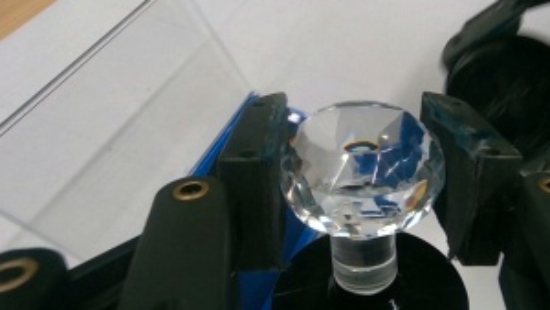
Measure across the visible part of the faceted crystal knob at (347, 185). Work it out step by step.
Actual span ≈ 3.3 cm
Edges: (286, 153), (416, 221)
Apparent span = √((416 - 286)² + (221 - 153)²) = 147 px
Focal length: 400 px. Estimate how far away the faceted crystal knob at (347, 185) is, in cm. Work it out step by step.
Distance from the camera = focal length × actual span / apparent span = 400 × 3.3 / 147 = 9.0 cm
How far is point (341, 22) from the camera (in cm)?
32.9
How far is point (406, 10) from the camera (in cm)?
33.8
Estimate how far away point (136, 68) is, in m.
0.20
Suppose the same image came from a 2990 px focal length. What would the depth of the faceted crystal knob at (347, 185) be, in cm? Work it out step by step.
Distance from the camera = focal length × actual span / apparent span = 2990 × 3.3 / 147 = 67.1 cm
